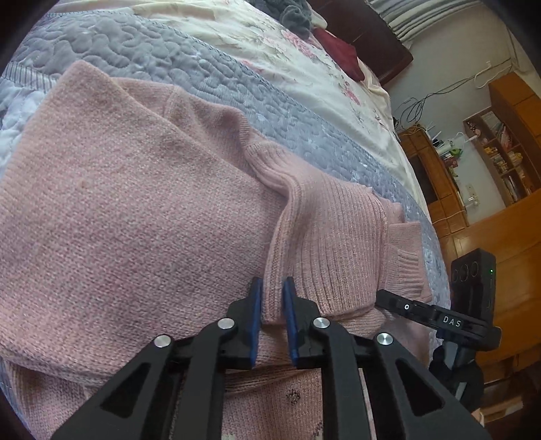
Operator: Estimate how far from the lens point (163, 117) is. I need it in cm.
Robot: 11.0 cm
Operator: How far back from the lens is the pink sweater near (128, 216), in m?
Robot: 0.075 m
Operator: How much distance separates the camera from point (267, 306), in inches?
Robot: 4.1 in
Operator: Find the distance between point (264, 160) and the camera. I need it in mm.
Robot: 150 mm
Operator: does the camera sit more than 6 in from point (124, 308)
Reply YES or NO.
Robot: NO
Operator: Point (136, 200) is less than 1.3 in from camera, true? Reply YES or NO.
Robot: NO
